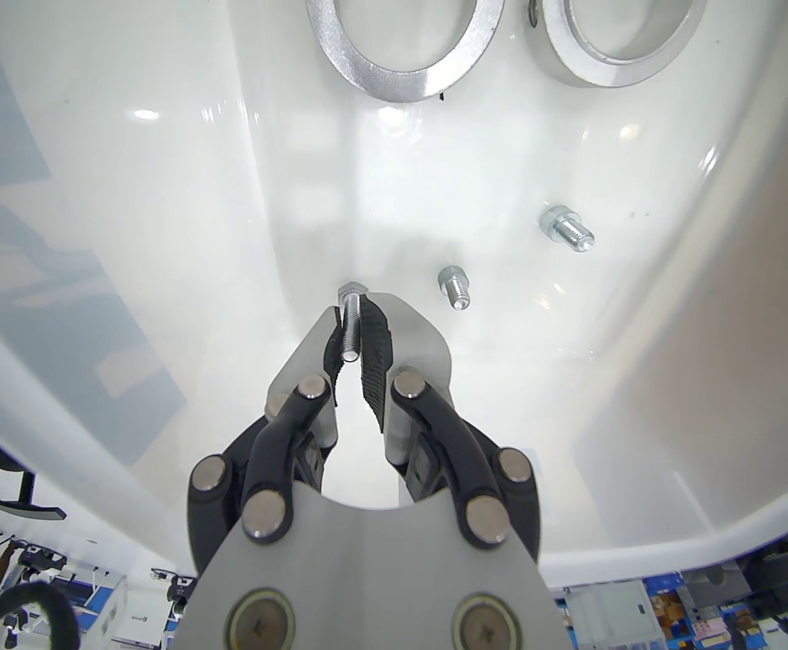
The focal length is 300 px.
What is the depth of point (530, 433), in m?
0.215
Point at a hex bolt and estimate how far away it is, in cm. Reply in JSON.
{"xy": [562, 224], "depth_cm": 10.8}
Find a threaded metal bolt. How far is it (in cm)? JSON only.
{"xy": [351, 292], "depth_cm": 13.6}
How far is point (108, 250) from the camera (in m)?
0.131
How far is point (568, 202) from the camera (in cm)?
11.1
